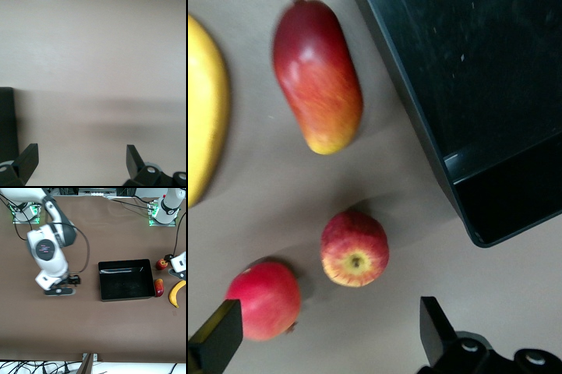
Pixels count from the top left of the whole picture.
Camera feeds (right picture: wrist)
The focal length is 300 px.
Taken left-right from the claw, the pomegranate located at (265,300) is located 7.5 cm to the left.
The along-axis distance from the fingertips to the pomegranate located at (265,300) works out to 13.0 cm.
